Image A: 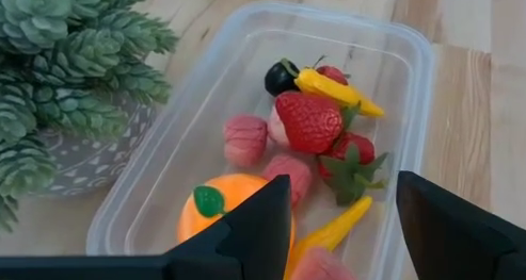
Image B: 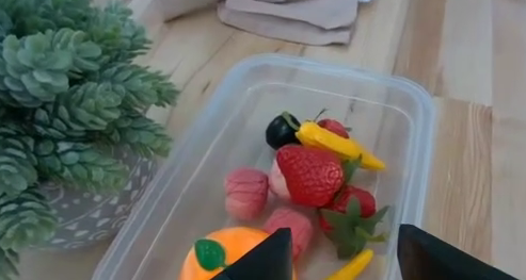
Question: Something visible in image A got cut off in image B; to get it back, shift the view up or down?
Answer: Down

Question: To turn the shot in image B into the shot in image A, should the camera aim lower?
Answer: Yes

